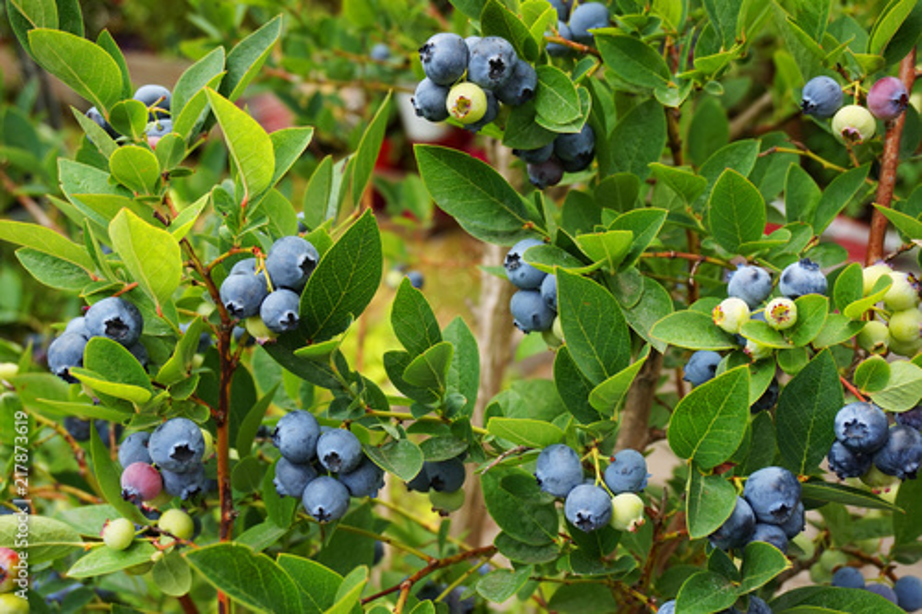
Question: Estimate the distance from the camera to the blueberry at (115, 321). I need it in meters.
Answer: Relative to the camera, the blueberry at (115, 321) sits at a depth of 0.397 m.

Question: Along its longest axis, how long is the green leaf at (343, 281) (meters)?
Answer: Judging from the image, the green leaf at (343, 281) is about 0.044 m long.

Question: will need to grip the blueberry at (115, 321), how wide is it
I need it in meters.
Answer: The width of the blueberry at (115, 321) is 0.013 m.

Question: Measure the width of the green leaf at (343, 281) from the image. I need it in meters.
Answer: The width of the green leaf at (343, 281) is 0.020 m.

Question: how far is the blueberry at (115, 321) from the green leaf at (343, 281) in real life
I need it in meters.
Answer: The green leaf at (343, 281) and the blueberry at (115, 321) sit about 0.075 m from each other.

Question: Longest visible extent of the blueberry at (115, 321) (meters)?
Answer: A ruler laid along the blueberry at (115, 321) would read about 0.018 m.

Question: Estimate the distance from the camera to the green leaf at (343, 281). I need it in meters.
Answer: The green leaf at (343, 281) appears at a camera distance of 0.392 m.

